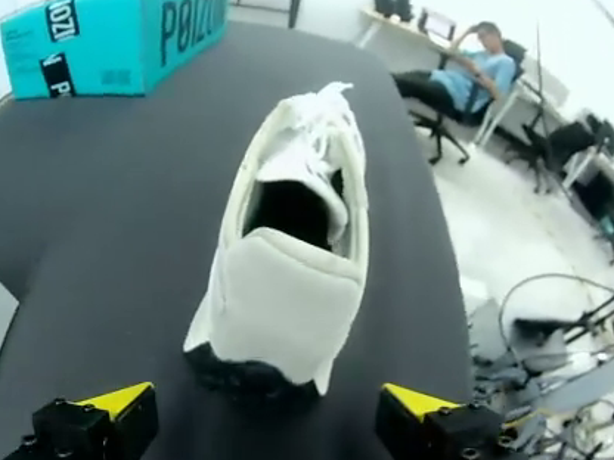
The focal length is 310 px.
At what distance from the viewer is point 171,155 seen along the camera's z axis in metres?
0.288

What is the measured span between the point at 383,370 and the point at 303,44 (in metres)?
0.730

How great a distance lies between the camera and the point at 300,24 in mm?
2580

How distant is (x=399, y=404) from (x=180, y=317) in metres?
0.148

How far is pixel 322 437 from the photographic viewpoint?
6.21 inches

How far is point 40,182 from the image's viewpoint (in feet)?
0.750

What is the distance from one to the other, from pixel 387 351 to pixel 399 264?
84 millimetres

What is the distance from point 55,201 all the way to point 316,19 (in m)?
3.104

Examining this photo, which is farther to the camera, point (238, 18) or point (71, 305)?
point (238, 18)

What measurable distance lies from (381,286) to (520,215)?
2.431m

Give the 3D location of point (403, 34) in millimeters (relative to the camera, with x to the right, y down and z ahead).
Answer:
(988, -1942, 2528)

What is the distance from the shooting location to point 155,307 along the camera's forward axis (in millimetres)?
185

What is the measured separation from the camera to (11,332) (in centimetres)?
13.7

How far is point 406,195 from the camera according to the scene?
0.338 meters

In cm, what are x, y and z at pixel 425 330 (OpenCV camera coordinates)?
(9.7, 7.7, 22.7)

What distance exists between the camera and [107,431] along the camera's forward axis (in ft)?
0.197

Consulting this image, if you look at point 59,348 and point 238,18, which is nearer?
point 59,348

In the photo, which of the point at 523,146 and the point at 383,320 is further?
the point at 523,146

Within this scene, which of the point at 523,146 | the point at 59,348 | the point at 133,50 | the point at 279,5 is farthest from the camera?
the point at 523,146

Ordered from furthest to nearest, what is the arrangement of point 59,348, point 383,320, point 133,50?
point 133,50 > point 383,320 > point 59,348

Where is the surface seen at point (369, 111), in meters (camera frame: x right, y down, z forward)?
(0.103, -0.191, 0.469)

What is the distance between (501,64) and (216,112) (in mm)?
2063

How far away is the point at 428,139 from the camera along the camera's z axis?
88.99 inches
